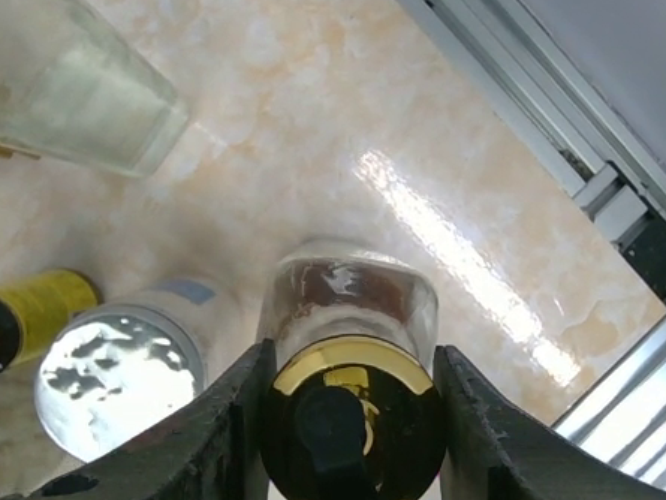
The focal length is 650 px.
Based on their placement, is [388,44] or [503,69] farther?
[503,69]

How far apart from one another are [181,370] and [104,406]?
0.030 meters

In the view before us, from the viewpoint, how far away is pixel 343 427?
101mm

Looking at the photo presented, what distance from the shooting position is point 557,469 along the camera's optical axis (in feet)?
0.252

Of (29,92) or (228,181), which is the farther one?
(228,181)

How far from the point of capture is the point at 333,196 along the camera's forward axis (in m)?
0.381

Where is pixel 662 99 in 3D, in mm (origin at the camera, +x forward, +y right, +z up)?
(379, 199, 91)

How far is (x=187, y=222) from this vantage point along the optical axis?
0.379 metres

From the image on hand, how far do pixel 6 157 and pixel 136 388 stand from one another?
208 millimetres

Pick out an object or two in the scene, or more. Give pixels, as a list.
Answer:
- tall clear bottle (26, 75)

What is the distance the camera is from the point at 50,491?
0.231ft

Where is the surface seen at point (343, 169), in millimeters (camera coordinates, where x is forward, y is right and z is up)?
(380, 7, 47)

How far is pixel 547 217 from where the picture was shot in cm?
38.5

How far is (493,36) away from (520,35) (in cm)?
2.0

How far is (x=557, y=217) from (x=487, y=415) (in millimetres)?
312

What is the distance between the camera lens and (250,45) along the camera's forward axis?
37.6 cm

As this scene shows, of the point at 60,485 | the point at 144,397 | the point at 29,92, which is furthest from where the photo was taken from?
the point at 144,397

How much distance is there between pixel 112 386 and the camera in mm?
230
